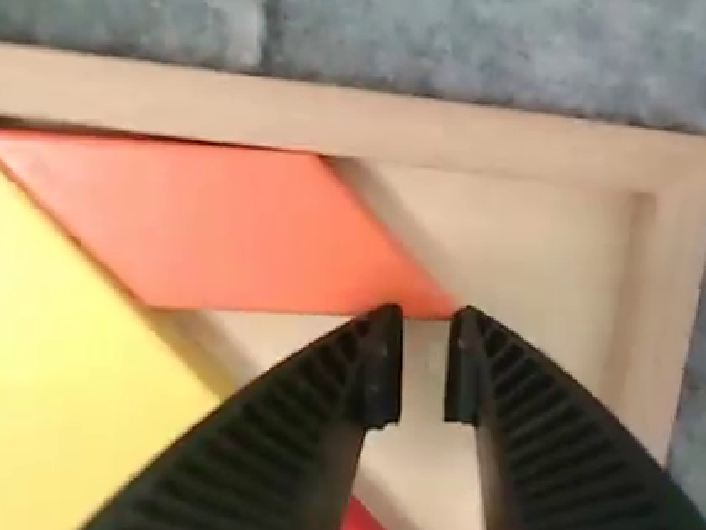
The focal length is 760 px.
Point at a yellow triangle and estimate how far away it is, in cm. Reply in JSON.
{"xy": [61, 377], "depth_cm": 13.0}
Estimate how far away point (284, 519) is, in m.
0.084
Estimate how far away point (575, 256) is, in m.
0.135
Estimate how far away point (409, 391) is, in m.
0.141
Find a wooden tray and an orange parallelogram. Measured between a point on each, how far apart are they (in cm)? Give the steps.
Wooden tray: pixel (397, 125), depth ≈ 12.4 cm
Orange parallelogram: pixel (212, 226), depth ≈ 12.8 cm
Gap across the image ≈ 3.5 cm
Depth gap = 12.8 - 12.4 = 0.4 cm
Straight-line distance = √(gap across the image² + depth gap²) = √(3.5² + 0.4²) = 3.5 cm
